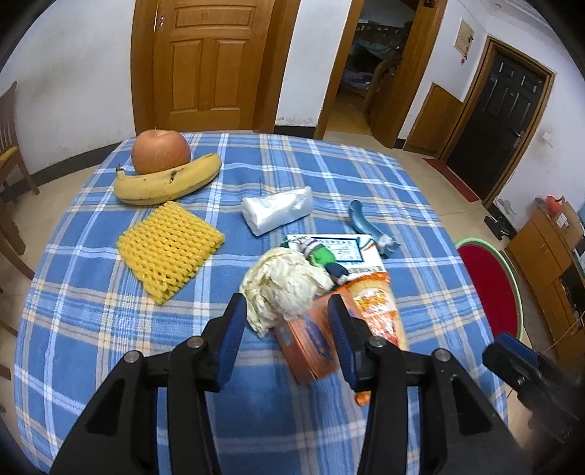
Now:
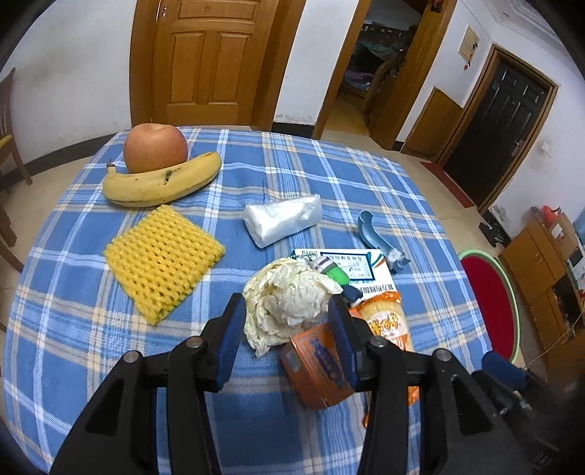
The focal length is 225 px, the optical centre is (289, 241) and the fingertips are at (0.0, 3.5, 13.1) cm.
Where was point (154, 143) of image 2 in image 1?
[159, 147]
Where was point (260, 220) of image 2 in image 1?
[256, 210]
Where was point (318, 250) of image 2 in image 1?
[309, 235]
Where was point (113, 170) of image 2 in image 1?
[123, 173]
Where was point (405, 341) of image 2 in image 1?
[393, 317]
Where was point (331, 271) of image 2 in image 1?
[318, 251]
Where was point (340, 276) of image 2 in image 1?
[326, 256]
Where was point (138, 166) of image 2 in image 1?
[145, 168]
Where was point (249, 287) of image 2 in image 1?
[247, 280]
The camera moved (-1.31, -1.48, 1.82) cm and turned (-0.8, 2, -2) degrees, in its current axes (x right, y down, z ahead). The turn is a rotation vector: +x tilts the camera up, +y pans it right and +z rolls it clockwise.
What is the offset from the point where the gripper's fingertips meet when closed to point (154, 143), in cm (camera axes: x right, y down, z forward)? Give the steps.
In image 1: (159, 147)
Lens distortion: too large to triangulate
Depth ≈ 17.9 cm
Right of the camera ≈ -13.4 cm
Down from the camera ≈ -9.8 cm
Offset = (right, down, depth) − fingertips = (-13.4, -9.8, 17.9) − (0.0, 3.5, 13.1) = (-13.4, -13.3, 4.8) cm
Would closing now pinch that exact spot? no
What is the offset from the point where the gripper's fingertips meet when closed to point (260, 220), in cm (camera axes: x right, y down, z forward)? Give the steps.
In image 1: (256, 210)
Lens distortion: small
Without the rotation = (256, 210) rotated by (0.8, -2, 2) degrees = (249, 205)
Shift in y = 205 − 220 = -15 px
Pixels from centre = 205 − 241 = -36 px
Depth = (focal length × move down − pixels from centre × move ahead) ÷ shift = (225 × (-1.48) − (-36) × 1.82) ÷ (-15) = (-333 − (-65.52)) ÷ (-15) = -267.48 ÷ (-15) = 17.8 cm
Right of the camera = (x − centre x) × depth ÷ focal length = (260 − 289) × 17.8 ÷ 225 = -2.3 cm
Down from the camera = (y − centre y) × depth ÷ focal length = (220 − 241) × 17.8 ÷ 225 = -1.7 cm
Offset = (right, down, depth) − fingertips = (-2.3, -1.7, 17.8) − (0.0, 3.5, 13.1) = (-2.3, -5.2, 4.7) cm
Would closing now pinch that exact spot? no
